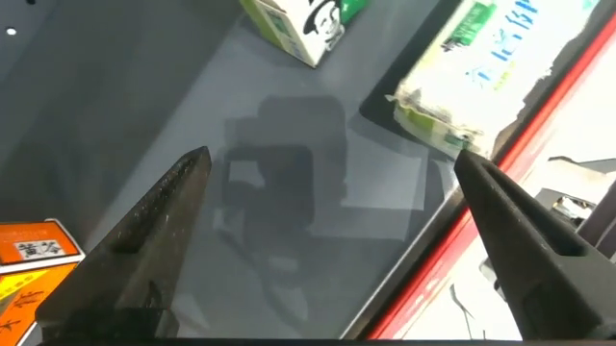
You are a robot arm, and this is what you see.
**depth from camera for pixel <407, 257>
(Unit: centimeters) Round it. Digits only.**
14

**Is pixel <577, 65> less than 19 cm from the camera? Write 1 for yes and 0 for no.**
1

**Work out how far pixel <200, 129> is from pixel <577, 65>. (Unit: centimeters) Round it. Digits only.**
18

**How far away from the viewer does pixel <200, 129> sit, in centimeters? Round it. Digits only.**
17

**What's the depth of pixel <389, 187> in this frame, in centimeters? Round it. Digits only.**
14

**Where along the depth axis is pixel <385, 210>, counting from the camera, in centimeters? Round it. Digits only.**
14

